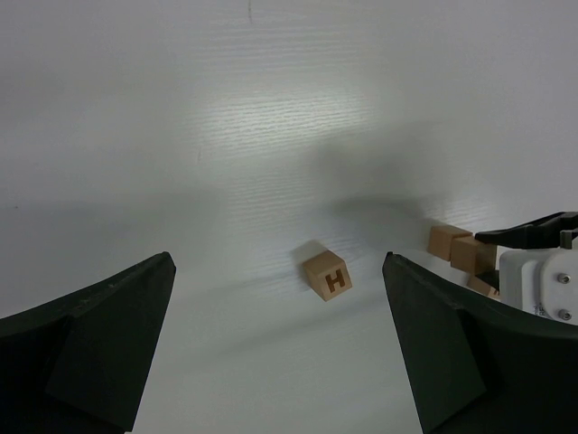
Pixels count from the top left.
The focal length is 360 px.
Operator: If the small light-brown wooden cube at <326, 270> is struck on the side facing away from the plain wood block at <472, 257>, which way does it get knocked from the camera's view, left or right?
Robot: Right.
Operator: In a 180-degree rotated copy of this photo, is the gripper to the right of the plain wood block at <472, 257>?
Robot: Yes.
